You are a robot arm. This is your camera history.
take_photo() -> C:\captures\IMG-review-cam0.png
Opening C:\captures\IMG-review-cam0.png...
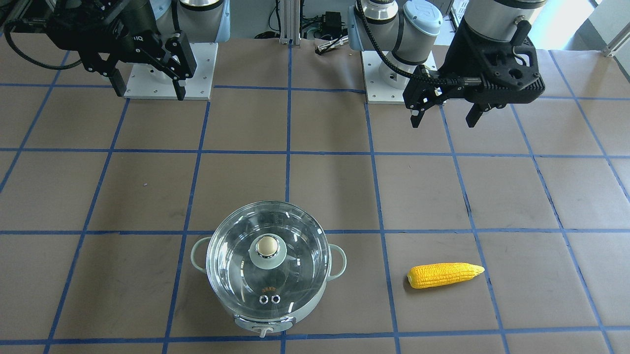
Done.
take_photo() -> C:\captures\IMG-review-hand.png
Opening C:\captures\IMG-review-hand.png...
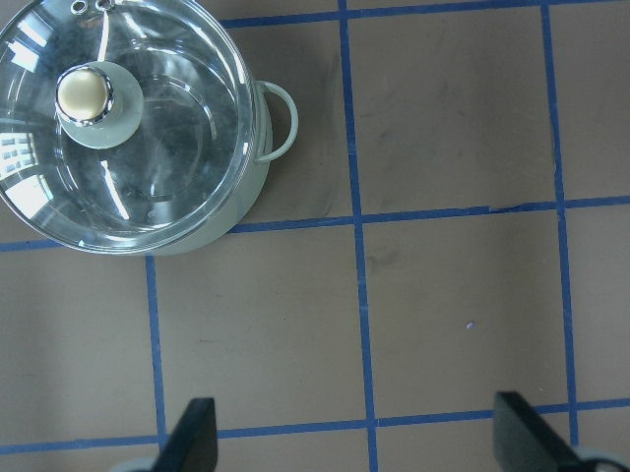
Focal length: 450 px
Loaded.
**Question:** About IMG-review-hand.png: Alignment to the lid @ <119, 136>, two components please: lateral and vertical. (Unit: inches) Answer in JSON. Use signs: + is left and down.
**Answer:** {"left_in": 6.6, "down_in": -4.6}

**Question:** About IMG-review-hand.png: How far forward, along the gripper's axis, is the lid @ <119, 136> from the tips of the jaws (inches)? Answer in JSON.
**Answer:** {"estimate_in": 8.1}

